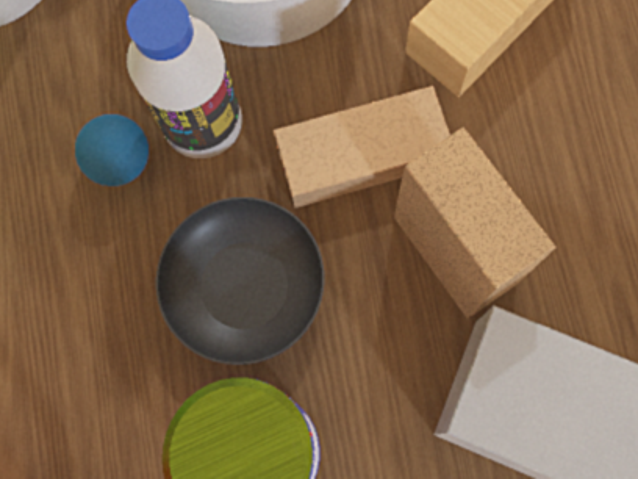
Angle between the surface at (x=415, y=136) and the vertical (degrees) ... 90°
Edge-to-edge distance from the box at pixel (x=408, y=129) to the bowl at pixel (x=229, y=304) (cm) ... 0.8 cm
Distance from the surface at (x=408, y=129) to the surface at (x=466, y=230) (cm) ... 11.4 cm
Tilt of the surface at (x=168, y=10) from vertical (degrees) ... 90°
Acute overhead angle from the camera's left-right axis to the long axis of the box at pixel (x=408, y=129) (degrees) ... 16°
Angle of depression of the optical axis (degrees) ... 77°
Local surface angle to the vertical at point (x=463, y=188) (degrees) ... 90°
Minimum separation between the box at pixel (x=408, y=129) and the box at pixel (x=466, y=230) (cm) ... 1.1 cm
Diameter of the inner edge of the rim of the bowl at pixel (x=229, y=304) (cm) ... 9.3 cm
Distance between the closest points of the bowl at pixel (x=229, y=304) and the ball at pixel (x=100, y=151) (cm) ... 4.2 cm
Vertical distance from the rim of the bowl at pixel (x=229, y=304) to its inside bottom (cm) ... 2.3 cm
